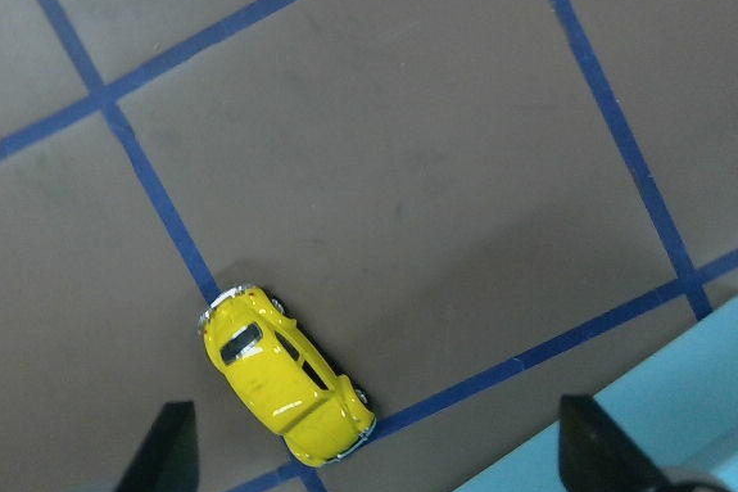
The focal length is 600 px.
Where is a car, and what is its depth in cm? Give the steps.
Location: (311, 405)
Endpoints: (214, 301), (352, 450)
Size in the image = sqrt((352 - 214)^2 + (450 - 301)^2) = 203 px
True size ≈ 11.2 cm
Depth = focal length * true size / size in the image = 600 * 11.2 / 203 = 33.1 cm
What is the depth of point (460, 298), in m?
0.333
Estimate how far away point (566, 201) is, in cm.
32.4
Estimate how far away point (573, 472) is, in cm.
13.7
